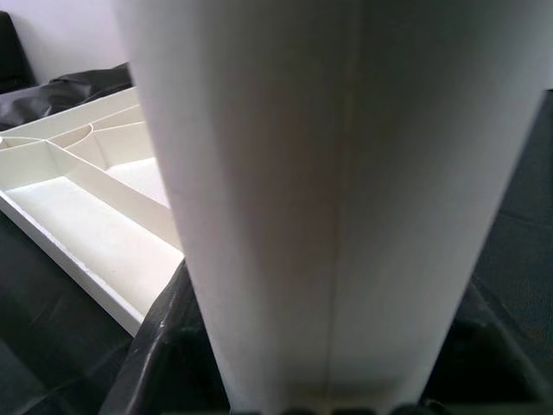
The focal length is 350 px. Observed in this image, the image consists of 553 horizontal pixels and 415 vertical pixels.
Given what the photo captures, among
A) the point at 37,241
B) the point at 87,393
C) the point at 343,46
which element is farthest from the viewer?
the point at 37,241

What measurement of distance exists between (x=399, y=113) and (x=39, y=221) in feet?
0.949

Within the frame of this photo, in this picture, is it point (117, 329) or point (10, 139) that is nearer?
point (117, 329)

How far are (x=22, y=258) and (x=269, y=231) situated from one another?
243 mm

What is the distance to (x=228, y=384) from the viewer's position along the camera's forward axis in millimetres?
63

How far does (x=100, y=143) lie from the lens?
1.067 ft

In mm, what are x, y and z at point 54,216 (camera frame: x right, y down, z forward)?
(-172, 11, 263)

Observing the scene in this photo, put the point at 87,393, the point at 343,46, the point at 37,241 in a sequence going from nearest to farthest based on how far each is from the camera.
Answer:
the point at 343,46 < the point at 87,393 < the point at 37,241

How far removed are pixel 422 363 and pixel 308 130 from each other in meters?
0.045

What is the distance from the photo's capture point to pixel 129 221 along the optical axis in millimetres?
254

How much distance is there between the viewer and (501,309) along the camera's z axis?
0.062 meters

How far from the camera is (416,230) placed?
0.054 m

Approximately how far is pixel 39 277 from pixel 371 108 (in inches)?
9.52

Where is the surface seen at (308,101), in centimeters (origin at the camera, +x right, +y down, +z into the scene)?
(0.4, -1.3, 4.6)

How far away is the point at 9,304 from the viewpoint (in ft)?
0.653

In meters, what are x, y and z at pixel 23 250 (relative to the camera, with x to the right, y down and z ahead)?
(-0.174, 0.033, 0.234)

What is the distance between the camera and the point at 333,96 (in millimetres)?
45

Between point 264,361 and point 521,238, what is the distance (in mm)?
219

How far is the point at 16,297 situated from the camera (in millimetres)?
204

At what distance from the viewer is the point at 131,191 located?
246 mm

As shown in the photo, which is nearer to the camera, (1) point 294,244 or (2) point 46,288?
(1) point 294,244

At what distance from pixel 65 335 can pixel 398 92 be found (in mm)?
204
